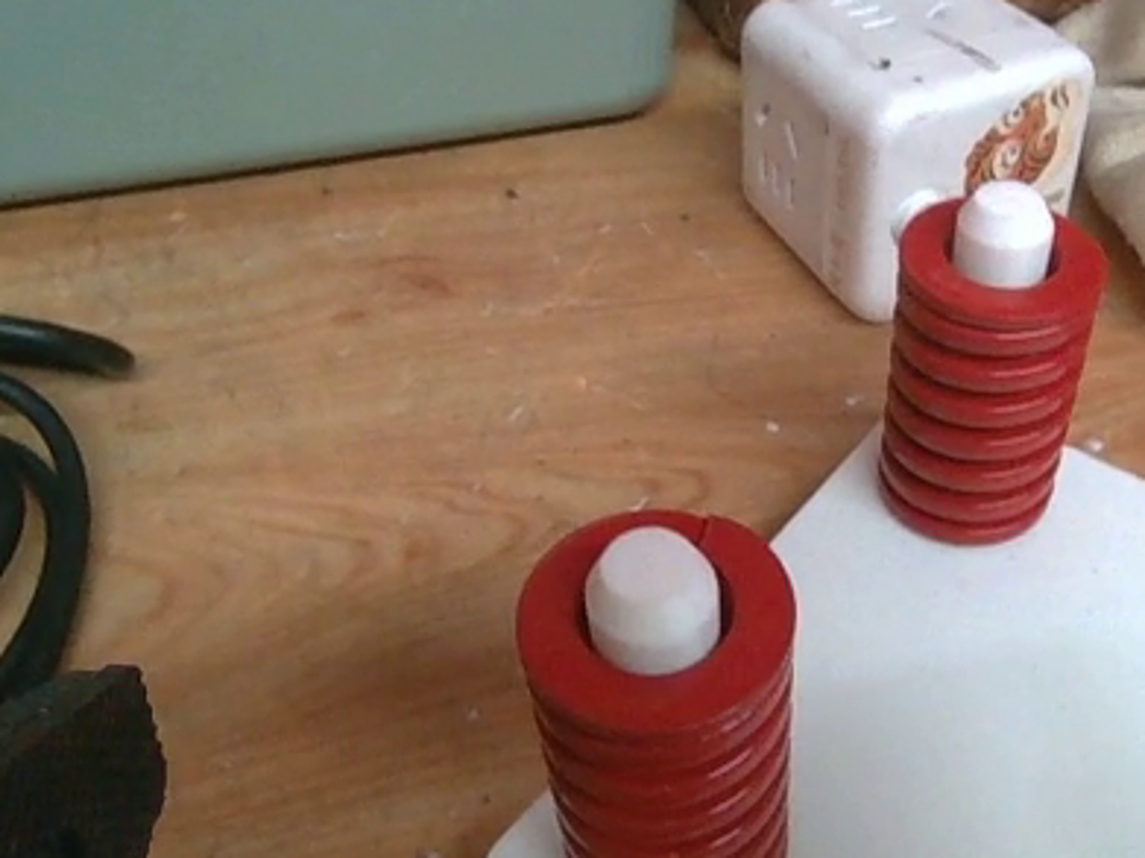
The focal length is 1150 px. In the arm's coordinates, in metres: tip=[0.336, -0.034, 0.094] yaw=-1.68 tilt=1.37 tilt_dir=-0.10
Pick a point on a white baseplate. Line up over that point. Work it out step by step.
White baseplate: at (1108, 780)
Spot straight below the gripper: below the picture
Error right in the picture ≈ 0.055 m
Error up in the picture ≈ 0.033 m
Picture right, in the arm's axes = (cos(yaw), sin(yaw)) = (cos(-1.68), sin(-1.68)) = (-0.109, -0.994)
Picture up, in the arm's axes = (-sin(yaw), cos(yaw)) = (0.994, -0.109)
Move = error right * picture right + error up * picture up = 0.055 * (-0.109, -0.994) + 0.033 * (0.994, -0.109) = (0.027, -0.058) m
Target = tip + move = (0.336, -0.034) + (0.027, -0.058) = (0.363, -0.092) m
Length of the move = sqrt(0.027^2 + (-0.058)^2) = 0.064 m
Already lined up (within 0.02 m)? 0.064 >= 0.02, so no
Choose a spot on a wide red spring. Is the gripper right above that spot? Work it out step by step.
Wide red spring: at (660, 762)
Spot straight below the gripper: below the picture
Error right in the picture ≈ -0.005 m
Error up in the picture ≈ 0.010 m
Picture right, in the arm's axes = (cos(yaw), sin(yaw)) = (cos(-1.68), sin(-1.68)) = (-0.109, -0.994)
Picture up, in the arm's axes = (-sin(yaw), cos(yaw)) = (0.994, -0.109)
Move = error right * picture right + error up * picture up = -0.005 * (-0.109, -0.994) + 0.010 * (0.994, -0.109) = (0.010, 0.004) m
Target = tip + move = (0.336, -0.034) + (0.010, 0.004) = (0.346, -0.030) m
Length of the move = sqrt(0.010^2 + 0.004^2) = 0.011 m
Lined up (within 0.02 m)? 0.011 < 0.02, so yes
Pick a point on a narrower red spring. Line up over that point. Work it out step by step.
Narrower red spring: at (997, 373)
Spot straight below the gripper: below the picture
Error right in the picture ≈ 0.041 m
Error up in the picture ≈ 0.072 m
Picture right, in the arm's axes = (cos(yaw), sin(yaw)) = (cos(-1.68), sin(-1.68)) = (-0.109, -0.994)
Picture up, in the arm's axes = (-sin(yaw), cos(yaw)) = (0.994, -0.109)
Move = error right * picture right + error up * picture up = 0.041 * (-0.109, -0.994) + 0.072 * (0.994, -0.109) = (0.067, -0.049) m
Target = tip + move = (0.336, -0.034) + (0.067, -0.049) = (0.403, -0.083) m
Length of the move = sqrt(0.067^2 + (-0.049)^2) = 0.083 m
Already lined up (within 0.02 m)? 0.083 >= 0.02, so no
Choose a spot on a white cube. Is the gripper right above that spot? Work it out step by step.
White cube: at (909, 133)
Spot straight below the gripper: below the picture
Error right in the picture ≈ 0.040 m
Error up in the picture ≈ 0.144 m
Picture right, in the arm's axes = (cos(yaw), sin(yaw)) = (cos(-1.68), sin(-1.68)) = (-0.109, -0.994)
Picture up, in the arm's axes = (-sin(yaw), cos(yaw)) = (0.994, -0.109)
Move = error right * picture right + error up * picture up = 0.040 * (-0.109, -0.994) + 0.144 * (0.994, -0.109) = (0.139, -0.055) m
Target = tip + move = (0.336, -0.034) + (0.139, -0.055) = (0.475, -0.089) m
Length of the move = sqrt(0.139^2 + (-0.055)^2) = 0.149 m
Lined up (within 0.02 m)? 0.149 >= 0.02, so no
